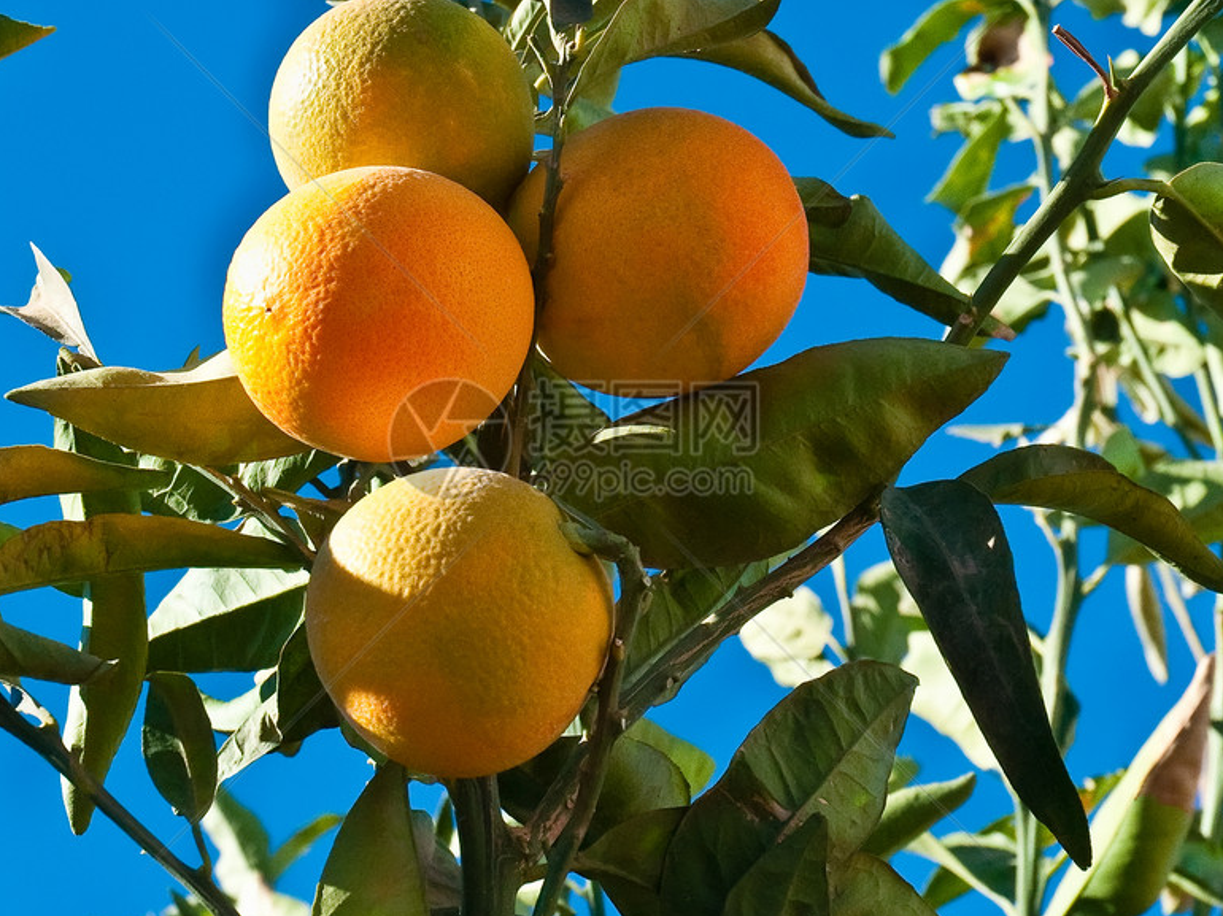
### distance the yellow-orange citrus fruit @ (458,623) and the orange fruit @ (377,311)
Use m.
0.083 m.

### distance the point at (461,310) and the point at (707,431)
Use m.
0.075 m.

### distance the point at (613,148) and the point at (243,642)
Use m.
0.222 m.

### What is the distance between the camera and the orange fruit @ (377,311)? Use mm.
656 mm.

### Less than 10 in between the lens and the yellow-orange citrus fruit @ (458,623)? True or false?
False.

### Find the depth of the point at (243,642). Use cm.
82.0 cm.

